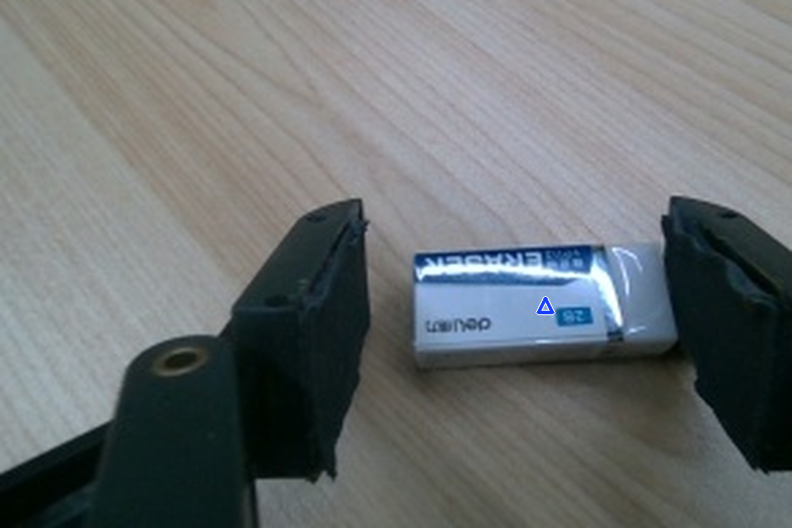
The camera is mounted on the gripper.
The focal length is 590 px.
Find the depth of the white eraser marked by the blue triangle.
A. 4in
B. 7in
A.
